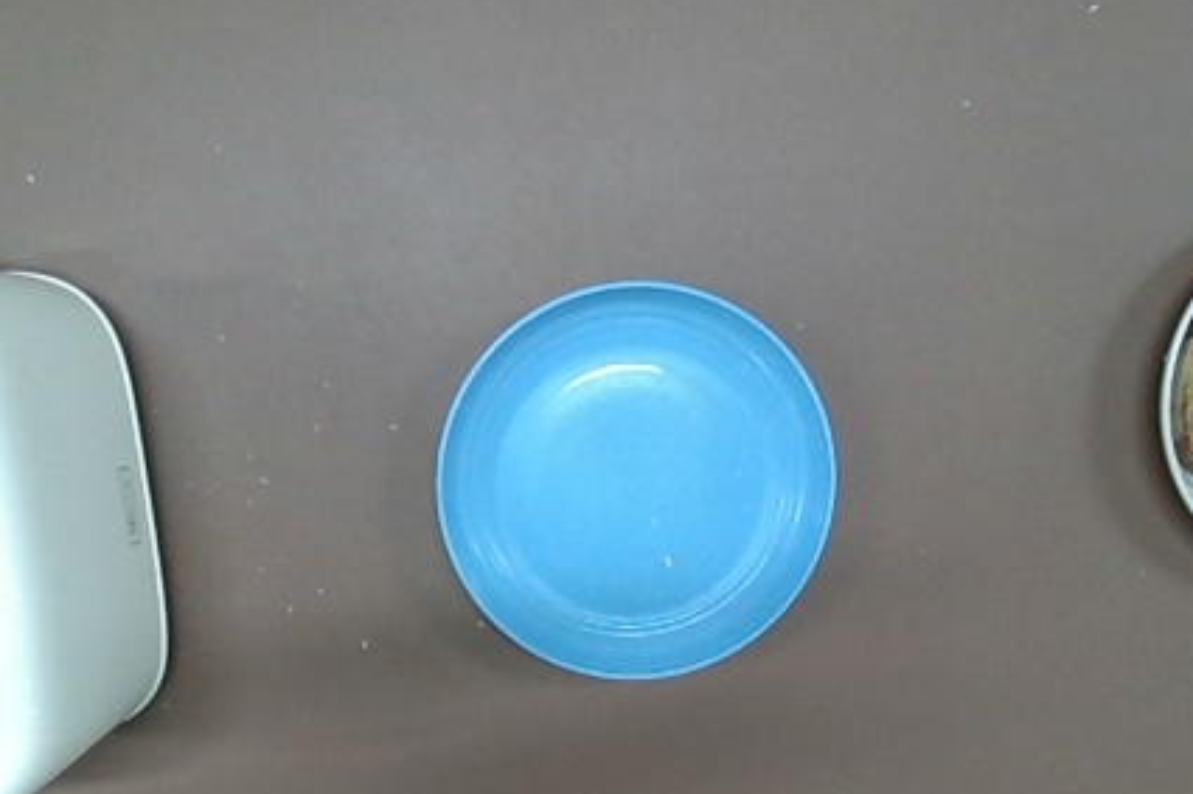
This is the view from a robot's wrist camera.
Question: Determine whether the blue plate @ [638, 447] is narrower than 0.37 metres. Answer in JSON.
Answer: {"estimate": true}

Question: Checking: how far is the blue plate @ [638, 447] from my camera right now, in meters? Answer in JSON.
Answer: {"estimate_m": 0.555}

